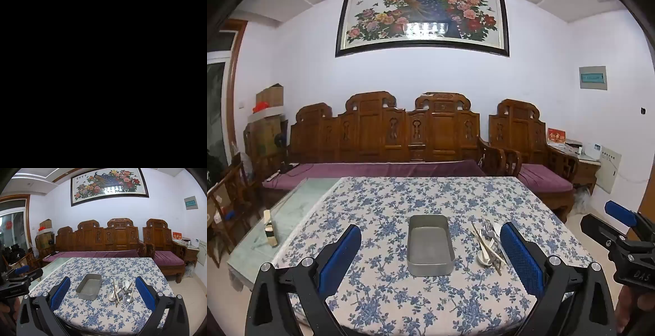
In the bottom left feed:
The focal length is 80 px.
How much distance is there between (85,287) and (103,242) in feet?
3.997

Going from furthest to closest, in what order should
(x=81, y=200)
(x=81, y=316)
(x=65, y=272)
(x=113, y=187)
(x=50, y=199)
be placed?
(x=50, y=199), (x=81, y=200), (x=113, y=187), (x=65, y=272), (x=81, y=316)

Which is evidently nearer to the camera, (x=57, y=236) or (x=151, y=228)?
(x=151, y=228)

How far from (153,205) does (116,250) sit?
130.7 cm

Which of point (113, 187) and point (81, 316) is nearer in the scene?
point (81, 316)

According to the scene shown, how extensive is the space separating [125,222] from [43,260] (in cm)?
198.8

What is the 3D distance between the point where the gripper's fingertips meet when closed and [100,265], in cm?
69.4

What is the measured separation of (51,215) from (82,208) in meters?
1.140

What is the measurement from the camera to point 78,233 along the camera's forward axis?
5.785 feet

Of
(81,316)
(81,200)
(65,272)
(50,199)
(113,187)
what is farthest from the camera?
(50,199)

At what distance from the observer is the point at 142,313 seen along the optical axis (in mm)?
277

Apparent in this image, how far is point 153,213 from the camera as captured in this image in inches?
48.78

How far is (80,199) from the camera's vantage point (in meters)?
1.503

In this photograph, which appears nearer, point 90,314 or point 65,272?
point 90,314

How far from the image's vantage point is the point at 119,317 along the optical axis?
285 millimetres

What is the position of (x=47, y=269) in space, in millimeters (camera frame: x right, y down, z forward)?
(-676, 179, 793)

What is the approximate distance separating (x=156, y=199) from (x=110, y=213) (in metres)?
1.097

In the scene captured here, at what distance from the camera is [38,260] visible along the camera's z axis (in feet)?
4.990

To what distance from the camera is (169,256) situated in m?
0.992

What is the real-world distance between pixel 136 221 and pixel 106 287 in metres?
1.431

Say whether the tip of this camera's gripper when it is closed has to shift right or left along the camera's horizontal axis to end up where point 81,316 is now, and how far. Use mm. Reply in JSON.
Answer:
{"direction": "left", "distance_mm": 108}

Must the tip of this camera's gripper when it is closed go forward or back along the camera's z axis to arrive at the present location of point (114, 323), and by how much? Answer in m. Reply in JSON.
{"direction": "forward", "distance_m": 0.132}

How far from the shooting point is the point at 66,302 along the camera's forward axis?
0.387 meters

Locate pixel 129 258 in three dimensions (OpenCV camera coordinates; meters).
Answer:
(0.307, 0.044, 0.893)

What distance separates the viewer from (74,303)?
0.384 metres

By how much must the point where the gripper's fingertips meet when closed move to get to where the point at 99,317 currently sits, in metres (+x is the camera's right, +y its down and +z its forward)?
(-0.018, 0.264, 0.173)

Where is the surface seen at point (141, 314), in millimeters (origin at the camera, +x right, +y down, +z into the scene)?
(188, 289, 276)
